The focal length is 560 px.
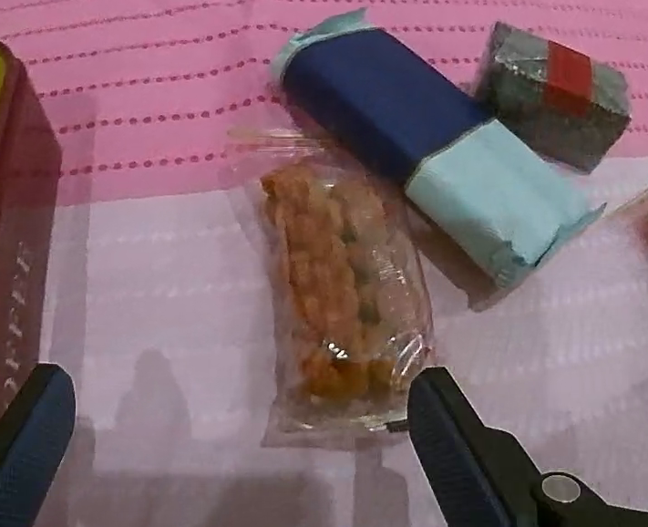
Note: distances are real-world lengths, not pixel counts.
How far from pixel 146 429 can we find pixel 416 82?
0.475ft

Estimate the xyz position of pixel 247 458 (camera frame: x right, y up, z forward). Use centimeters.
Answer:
(-2.0, -5.5, 15.0)

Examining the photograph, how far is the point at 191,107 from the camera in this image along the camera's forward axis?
7.87 inches

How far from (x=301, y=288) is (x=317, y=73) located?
0.080 meters

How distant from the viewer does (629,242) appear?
0.197 metres

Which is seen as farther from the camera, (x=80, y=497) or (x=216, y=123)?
(x=216, y=123)

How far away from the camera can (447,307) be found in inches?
6.96

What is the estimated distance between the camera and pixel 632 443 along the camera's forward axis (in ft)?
0.536

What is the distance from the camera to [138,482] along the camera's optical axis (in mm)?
143

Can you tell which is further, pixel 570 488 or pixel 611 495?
pixel 611 495

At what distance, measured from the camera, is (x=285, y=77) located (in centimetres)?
18.9

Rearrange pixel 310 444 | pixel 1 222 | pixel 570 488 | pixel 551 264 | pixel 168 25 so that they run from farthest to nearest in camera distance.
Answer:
pixel 168 25, pixel 551 264, pixel 310 444, pixel 1 222, pixel 570 488

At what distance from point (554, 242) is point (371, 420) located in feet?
0.258

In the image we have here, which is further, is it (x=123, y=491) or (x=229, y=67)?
(x=229, y=67)

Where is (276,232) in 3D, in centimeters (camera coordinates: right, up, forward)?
(-1.4, 0.9, 16.1)

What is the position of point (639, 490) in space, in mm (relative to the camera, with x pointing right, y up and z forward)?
(109, -76, 157)

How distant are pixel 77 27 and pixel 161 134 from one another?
76mm

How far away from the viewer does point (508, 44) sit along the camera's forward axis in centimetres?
18.3

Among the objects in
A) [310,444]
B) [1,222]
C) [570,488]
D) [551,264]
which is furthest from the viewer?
[551,264]

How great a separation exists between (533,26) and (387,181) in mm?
138

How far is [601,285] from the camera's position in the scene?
0.187 metres

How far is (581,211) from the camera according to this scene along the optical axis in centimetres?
17.0

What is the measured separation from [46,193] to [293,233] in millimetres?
84
